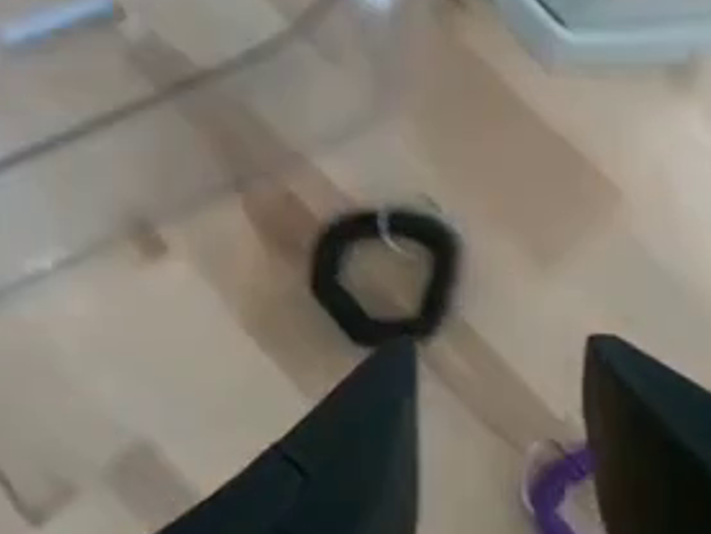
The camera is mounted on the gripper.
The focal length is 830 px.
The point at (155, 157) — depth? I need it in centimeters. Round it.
31 centimeters
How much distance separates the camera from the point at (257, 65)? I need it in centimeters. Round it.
32 centimeters
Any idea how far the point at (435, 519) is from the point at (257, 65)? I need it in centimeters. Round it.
17 centimeters
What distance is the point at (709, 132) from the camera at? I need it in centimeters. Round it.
30 centimeters
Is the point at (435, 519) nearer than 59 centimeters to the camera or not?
Yes
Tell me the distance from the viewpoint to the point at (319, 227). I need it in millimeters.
295 millimeters
